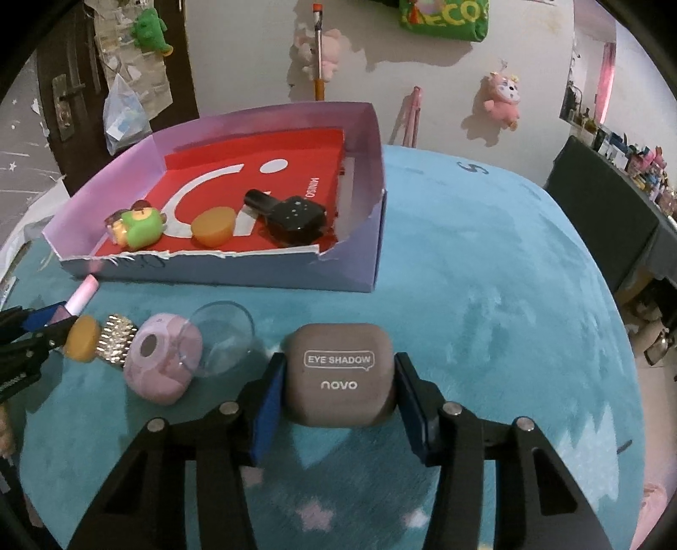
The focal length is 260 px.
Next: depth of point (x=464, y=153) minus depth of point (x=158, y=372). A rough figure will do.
0.87 metres
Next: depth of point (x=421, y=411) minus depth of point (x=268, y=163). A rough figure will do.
-0.19 metres
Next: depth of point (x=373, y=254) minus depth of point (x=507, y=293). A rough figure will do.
-0.02 metres
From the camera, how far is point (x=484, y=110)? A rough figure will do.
0.77 metres
